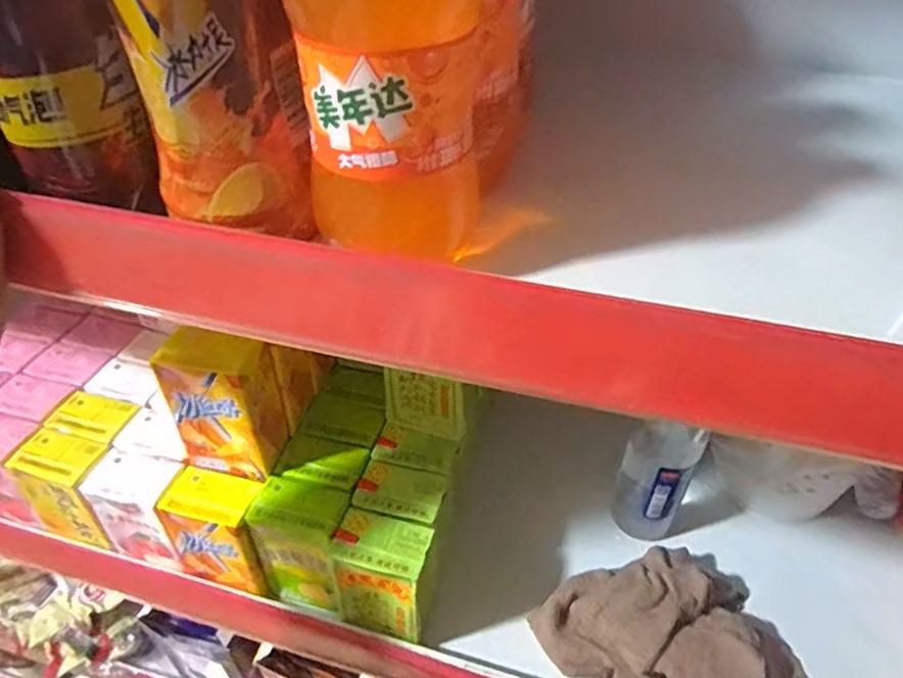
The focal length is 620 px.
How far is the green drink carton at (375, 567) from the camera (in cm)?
44.9
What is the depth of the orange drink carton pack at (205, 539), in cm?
47.8
